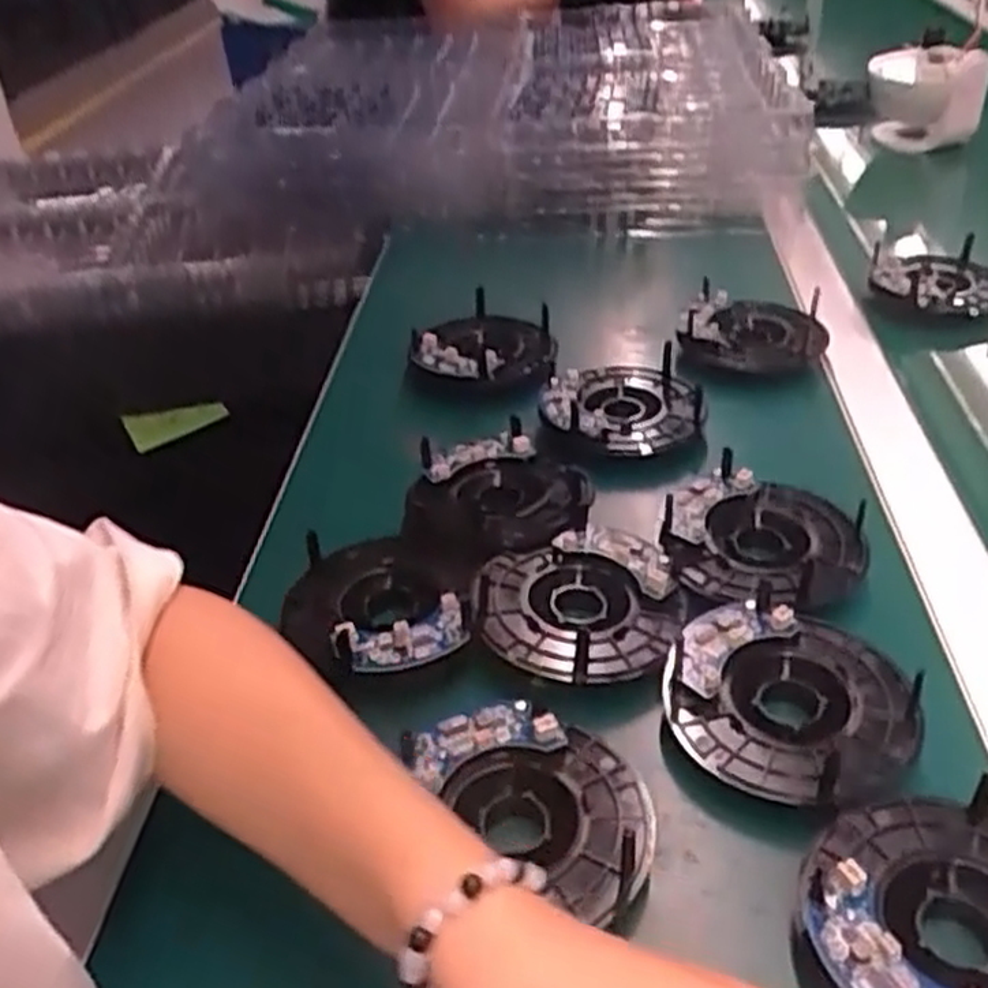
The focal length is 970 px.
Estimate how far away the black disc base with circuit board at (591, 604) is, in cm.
45.2
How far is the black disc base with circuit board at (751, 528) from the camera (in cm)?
48.6
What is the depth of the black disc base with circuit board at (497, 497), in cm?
52.5
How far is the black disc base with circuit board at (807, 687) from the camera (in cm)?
40.6
